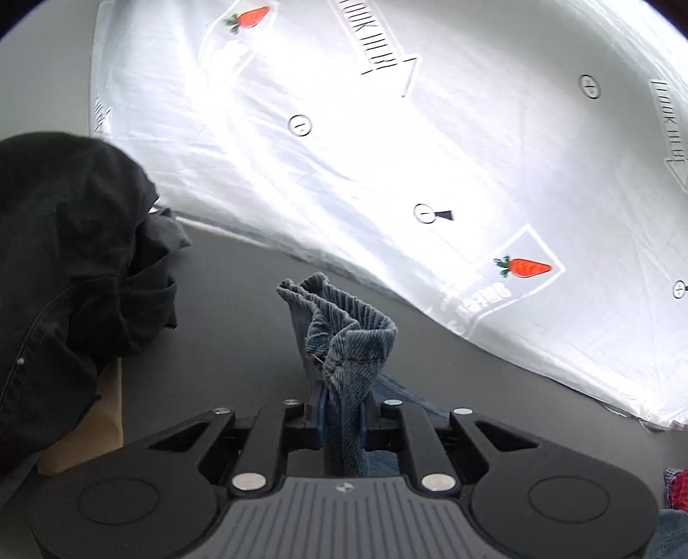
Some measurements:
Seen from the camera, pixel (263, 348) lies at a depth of 337 millimeters.
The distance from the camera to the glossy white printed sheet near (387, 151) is 340 millimeters.
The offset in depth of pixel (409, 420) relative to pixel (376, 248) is -347 millimeters.
